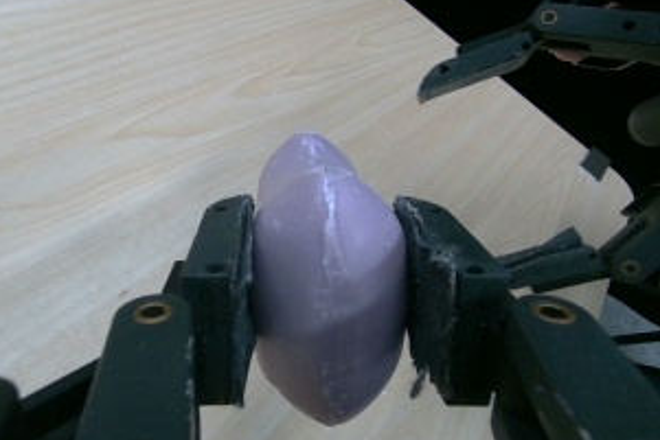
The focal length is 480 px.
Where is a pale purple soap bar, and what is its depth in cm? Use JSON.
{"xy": [327, 285], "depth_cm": 7.9}
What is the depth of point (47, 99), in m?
0.241
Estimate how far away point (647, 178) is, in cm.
49.4
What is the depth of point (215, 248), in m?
0.082
